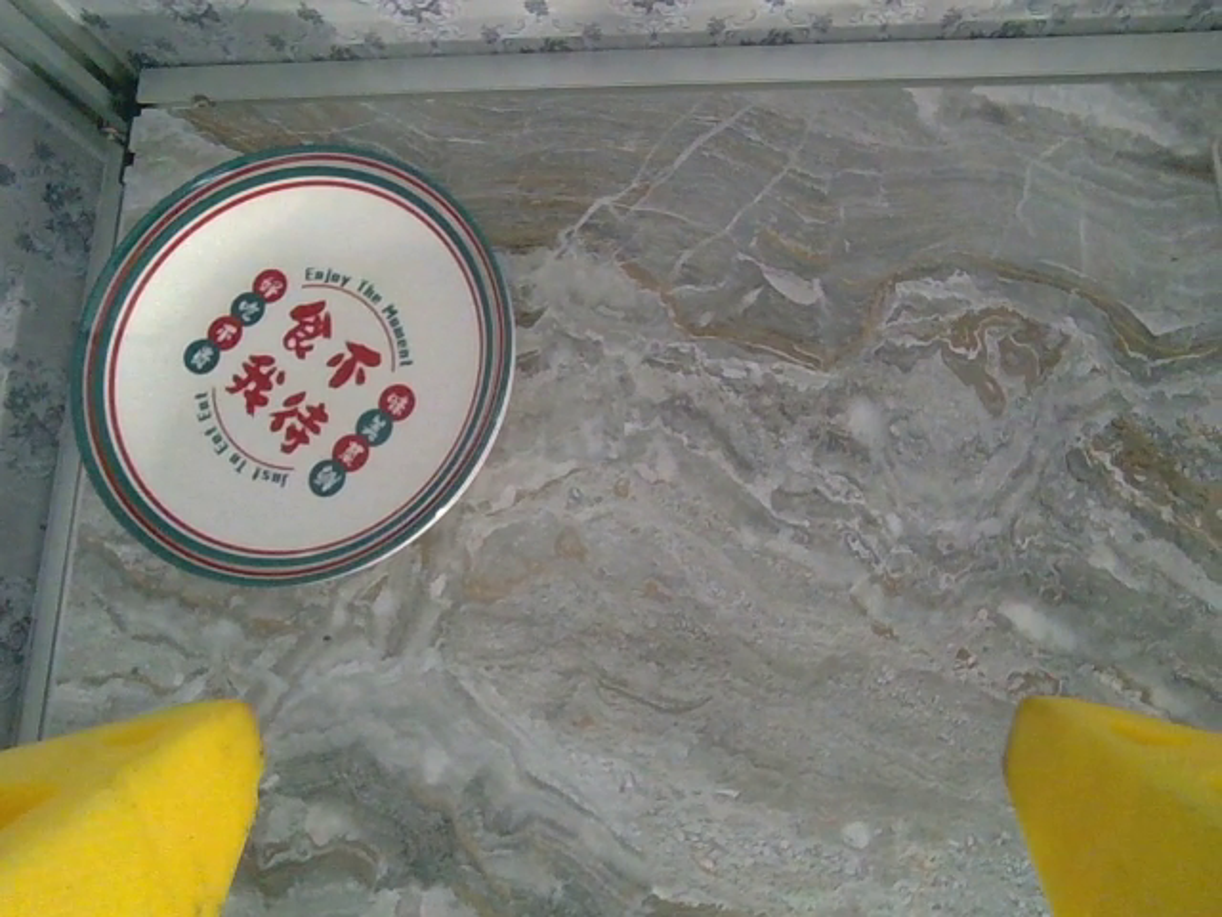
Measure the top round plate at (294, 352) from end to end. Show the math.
Real size ~ 19.5 cm
Edge pixels: (75, 365), (510, 365)
Apparent size = 510 - 75 = 435 px
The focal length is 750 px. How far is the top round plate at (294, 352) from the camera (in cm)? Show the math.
Distance = focal length * real size / apparent size = 750 * 19.5 / 435 = 33.6 cm
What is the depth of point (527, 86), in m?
0.388
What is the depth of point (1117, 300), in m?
0.332
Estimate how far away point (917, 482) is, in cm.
32.4
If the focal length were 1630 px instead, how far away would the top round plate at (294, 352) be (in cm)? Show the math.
Distance = focal length * real size / apparent size = 1630 * 19.5 / 435 = 73.1 cm
